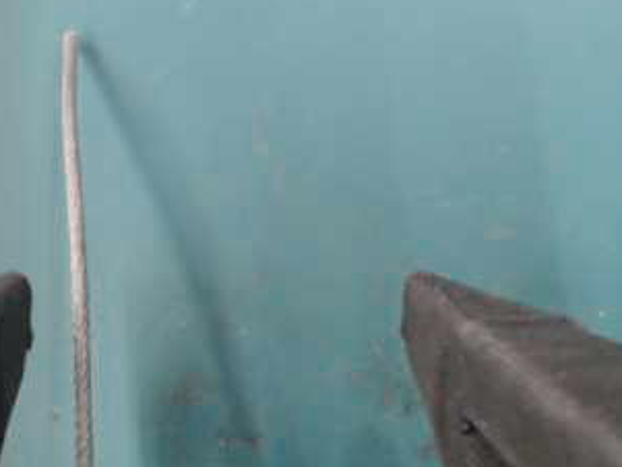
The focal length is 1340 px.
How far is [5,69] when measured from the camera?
20.3 cm

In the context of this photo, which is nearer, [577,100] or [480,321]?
[480,321]

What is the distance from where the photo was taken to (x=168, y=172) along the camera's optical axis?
20.0 cm

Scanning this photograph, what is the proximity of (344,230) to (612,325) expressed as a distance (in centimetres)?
4.0

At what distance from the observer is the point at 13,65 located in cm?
20.4

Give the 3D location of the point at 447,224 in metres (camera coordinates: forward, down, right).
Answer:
(0.198, -0.001, 0.020)

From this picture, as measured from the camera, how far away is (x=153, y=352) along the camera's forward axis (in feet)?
0.631

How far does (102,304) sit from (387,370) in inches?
1.66

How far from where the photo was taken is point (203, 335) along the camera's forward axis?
19.3cm

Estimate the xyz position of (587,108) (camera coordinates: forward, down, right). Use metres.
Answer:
(0.204, -0.018, 0.041)

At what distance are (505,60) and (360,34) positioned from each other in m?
0.022

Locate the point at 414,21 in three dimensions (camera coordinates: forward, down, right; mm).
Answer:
(207, -32, 16)

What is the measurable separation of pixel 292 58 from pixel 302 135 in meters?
0.012

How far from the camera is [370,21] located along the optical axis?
0.207 metres

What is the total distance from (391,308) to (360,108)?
3.1 centimetres

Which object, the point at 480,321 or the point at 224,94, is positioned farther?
the point at 224,94

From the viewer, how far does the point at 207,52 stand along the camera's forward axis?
205mm

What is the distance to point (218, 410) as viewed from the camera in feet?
0.624

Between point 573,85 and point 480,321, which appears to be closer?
point 480,321

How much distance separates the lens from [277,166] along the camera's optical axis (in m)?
0.200
